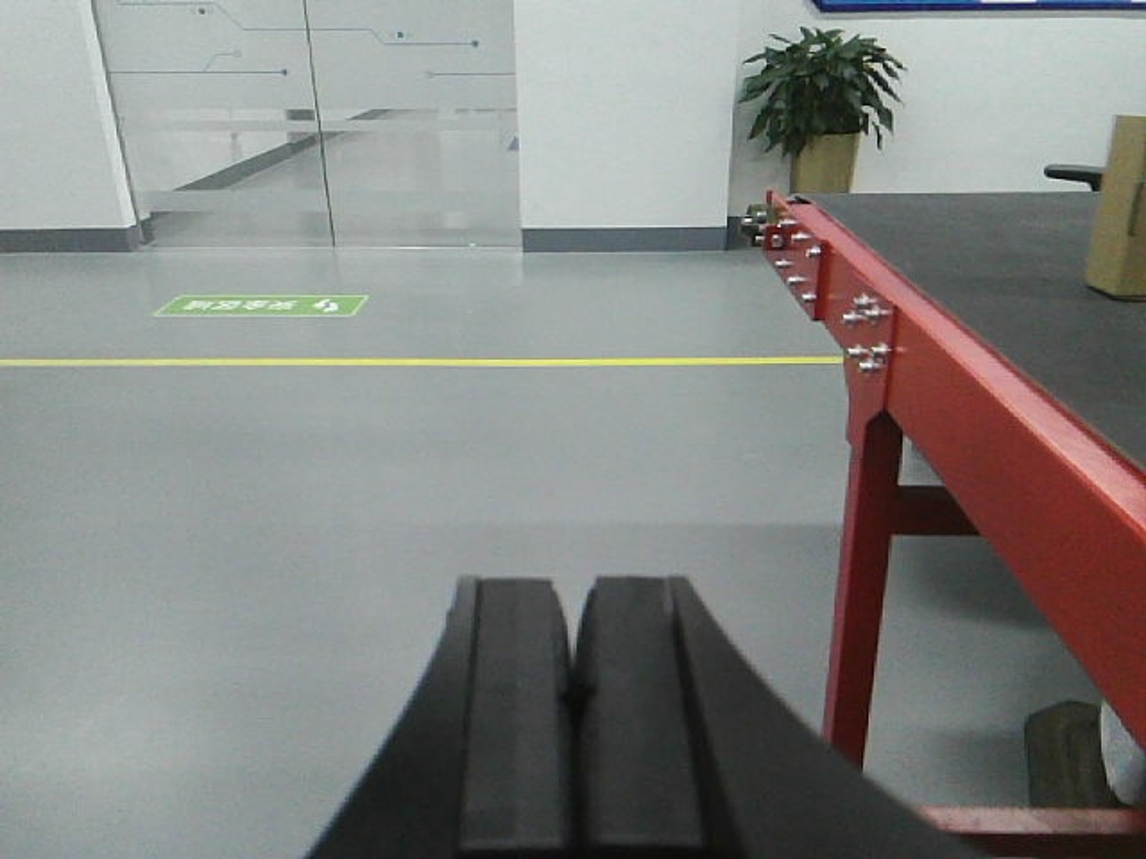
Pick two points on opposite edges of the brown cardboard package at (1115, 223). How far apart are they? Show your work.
Physical size ≈ 16.7 cm
Opposite edges: (1115, 120), (1115, 297)
Size in the image = 297 - 120 = 177 px
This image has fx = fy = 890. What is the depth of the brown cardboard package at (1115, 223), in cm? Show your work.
Depth = focal length * physical size / size in the image = 890 * 16.7 / 177 = 84.0 cm
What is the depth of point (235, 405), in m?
2.50
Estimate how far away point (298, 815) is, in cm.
122.7
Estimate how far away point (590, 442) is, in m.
2.26
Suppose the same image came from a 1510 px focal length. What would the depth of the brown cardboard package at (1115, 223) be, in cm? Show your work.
Depth = focal length * physical size / size in the image = 1510 * 16.7 / 177 = 142.5 cm
